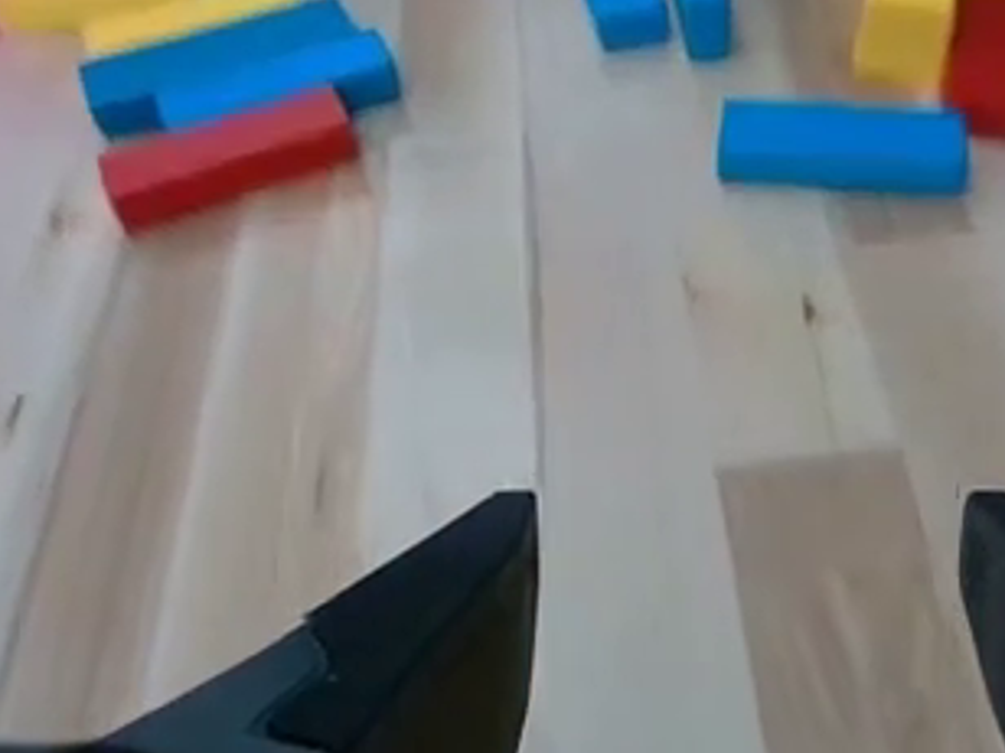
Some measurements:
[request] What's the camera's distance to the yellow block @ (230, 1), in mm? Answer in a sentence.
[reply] The range from the camera to the yellow block @ (230, 1) is 378 mm.
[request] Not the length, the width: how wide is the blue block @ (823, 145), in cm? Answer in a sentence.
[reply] Edge to edge, the blue block @ (823, 145) spans 2.6 cm.
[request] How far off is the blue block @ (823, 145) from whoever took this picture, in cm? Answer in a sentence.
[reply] Seen from the camera, the blue block @ (823, 145) lies at a depth of 32.0 cm.
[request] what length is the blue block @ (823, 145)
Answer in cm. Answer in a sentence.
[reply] The estimated length of the blue block @ (823, 145) is 7.4 cm.
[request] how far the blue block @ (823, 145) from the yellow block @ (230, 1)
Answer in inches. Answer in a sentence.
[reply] A string stretched from the blue block @ (823, 145) to the yellow block @ (230, 1) would measure 8.7 in.
